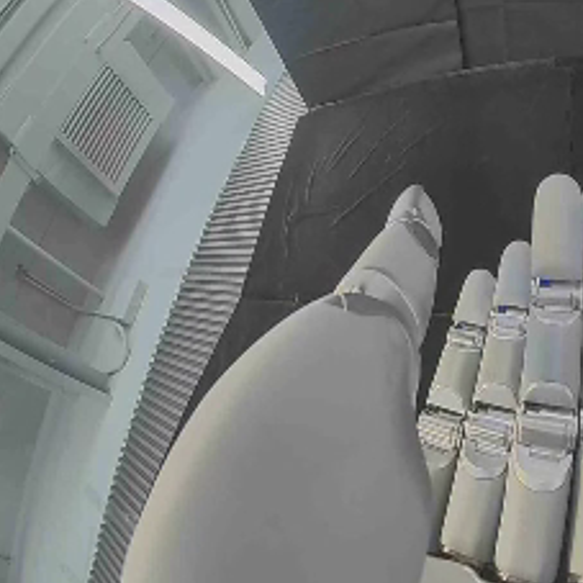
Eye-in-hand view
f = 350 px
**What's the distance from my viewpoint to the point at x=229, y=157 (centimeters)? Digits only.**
180.4

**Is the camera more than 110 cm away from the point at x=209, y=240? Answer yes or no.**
Yes

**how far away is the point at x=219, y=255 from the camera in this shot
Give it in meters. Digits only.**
1.501

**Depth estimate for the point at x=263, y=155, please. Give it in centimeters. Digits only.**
160.5

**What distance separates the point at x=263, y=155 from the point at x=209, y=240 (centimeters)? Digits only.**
39.2

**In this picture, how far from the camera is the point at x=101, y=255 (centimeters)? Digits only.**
212.7

